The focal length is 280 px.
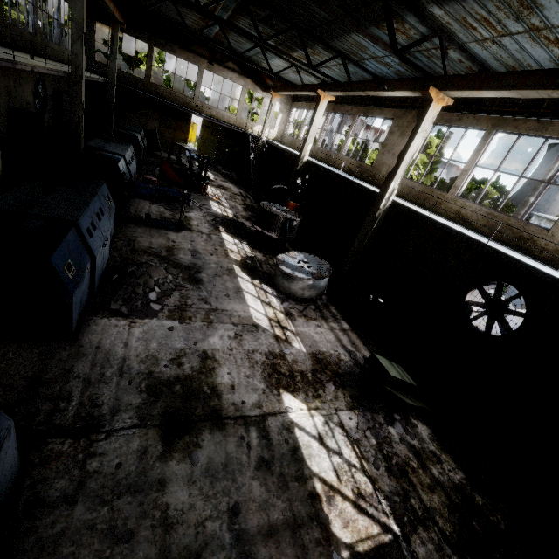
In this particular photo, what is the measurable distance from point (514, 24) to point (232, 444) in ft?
42.4

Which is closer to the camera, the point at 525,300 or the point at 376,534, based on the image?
the point at 376,534

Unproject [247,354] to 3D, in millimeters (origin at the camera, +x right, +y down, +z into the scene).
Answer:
(-779, 1824, 6828)

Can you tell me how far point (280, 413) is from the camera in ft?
18.6

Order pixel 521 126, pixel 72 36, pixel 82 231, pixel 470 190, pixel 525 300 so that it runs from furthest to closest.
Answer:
pixel 470 190 → pixel 72 36 → pixel 521 126 → pixel 525 300 → pixel 82 231

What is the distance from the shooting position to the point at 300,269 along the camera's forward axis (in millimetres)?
9930

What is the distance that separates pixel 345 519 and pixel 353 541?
28 cm

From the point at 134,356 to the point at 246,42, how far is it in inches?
937

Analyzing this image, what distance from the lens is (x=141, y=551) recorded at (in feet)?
11.0

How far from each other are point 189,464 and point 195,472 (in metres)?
0.15

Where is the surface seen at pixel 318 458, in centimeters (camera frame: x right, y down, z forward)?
(71, 328, 511)

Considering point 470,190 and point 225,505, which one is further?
point 470,190

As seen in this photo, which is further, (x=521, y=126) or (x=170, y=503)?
(x=521, y=126)

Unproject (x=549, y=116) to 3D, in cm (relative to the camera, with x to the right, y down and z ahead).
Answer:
(884, -533, 914)

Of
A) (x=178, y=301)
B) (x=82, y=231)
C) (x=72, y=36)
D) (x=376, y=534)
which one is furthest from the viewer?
(x=72, y=36)

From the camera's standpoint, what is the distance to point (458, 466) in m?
6.02

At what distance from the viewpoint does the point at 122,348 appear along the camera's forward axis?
5.75 m

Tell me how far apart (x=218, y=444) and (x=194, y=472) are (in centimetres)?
58

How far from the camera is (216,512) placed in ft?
12.9

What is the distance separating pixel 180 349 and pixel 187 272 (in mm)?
3525

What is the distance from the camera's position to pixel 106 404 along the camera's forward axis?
4.69 metres

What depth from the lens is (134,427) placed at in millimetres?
4531

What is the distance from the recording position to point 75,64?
1284cm
